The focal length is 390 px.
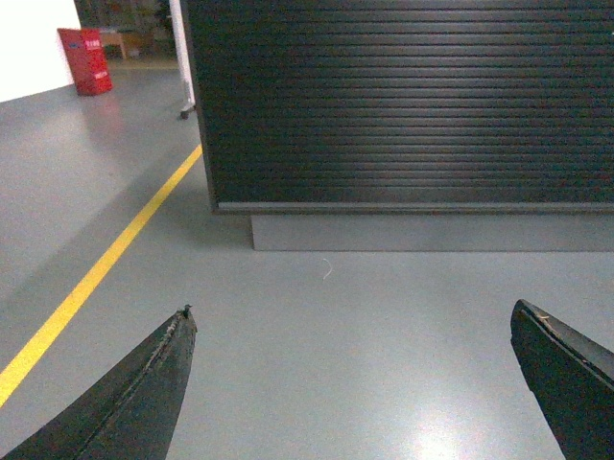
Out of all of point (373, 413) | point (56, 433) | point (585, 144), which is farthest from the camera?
point (585, 144)

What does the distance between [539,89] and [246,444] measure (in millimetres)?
958

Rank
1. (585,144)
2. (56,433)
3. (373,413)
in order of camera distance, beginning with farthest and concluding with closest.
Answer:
(585,144)
(373,413)
(56,433)

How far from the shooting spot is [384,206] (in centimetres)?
101.4

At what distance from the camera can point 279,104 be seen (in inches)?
35.77

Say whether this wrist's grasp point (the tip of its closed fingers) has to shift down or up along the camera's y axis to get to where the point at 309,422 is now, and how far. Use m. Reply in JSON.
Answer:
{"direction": "down", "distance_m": 0.310}

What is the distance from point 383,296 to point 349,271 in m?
0.132

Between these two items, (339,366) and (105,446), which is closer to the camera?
(105,446)

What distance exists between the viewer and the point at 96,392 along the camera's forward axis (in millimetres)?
72

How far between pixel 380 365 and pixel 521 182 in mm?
591

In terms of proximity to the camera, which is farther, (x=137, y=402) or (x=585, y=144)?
(x=585, y=144)

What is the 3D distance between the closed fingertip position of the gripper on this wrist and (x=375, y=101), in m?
0.875

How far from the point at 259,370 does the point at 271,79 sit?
64.3 cm

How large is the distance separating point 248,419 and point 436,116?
759mm

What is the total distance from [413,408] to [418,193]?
20.74 inches

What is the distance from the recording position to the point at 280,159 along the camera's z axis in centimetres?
96.8

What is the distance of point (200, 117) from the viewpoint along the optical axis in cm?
92.2

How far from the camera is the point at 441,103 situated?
2.896ft

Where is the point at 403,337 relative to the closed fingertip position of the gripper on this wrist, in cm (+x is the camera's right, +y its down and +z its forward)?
(18.4, 19.5, 75.3)

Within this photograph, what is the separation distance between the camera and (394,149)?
37.28 inches

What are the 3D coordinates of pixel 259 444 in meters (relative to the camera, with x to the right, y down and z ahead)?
(-0.097, 0.355, 0.665)

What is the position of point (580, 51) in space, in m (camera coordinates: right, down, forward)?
(0.574, -0.409, 0.835)

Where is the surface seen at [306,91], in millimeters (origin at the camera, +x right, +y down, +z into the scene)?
(-22, -342, 893)

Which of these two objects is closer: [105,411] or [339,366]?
[105,411]

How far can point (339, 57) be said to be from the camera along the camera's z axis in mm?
861

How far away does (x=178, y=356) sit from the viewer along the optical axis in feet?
0.290

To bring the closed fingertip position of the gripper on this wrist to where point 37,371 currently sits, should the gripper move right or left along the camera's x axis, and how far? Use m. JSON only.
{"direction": "left", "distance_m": 0.589}
